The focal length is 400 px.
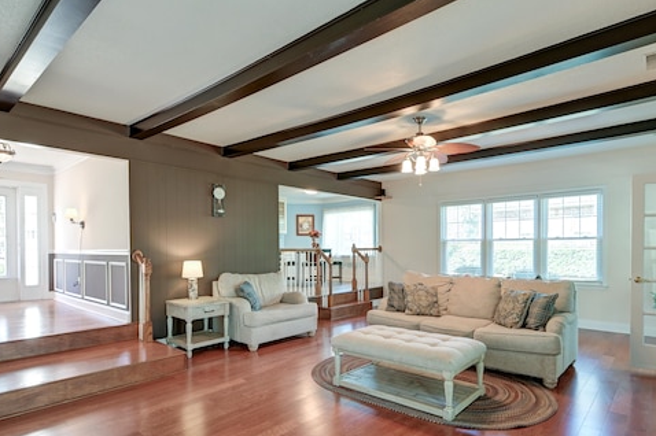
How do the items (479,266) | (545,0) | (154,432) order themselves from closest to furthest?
(545,0), (154,432), (479,266)

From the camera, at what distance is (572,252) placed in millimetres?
5897

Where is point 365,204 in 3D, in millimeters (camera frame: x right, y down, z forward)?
(1040, -334, 10505)

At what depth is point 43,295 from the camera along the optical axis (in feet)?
25.4

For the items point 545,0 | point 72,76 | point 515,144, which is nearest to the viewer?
point 545,0

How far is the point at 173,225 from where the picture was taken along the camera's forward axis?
555cm

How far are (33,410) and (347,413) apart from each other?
2574 mm

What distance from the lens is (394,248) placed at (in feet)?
27.0

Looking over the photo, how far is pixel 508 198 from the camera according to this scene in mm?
6604

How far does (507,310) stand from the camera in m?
3.98

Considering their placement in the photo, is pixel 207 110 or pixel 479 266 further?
pixel 479 266

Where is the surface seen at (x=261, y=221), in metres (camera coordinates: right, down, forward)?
(-1.03, 0.07, 6.55)

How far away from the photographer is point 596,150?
5.54 metres

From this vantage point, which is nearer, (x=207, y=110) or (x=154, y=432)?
(x=154, y=432)

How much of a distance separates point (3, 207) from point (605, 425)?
29.7ft

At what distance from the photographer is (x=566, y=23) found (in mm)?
2352

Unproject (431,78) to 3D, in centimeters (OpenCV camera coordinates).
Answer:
(86, -114, 325)

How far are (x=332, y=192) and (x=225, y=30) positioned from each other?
16.7 feet

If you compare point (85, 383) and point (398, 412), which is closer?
point (398, 412)

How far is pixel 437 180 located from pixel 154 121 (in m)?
5.02

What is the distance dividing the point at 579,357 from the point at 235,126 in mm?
4874

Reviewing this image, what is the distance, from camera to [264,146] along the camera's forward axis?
17.6 feet

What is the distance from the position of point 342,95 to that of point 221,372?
10.1 feet
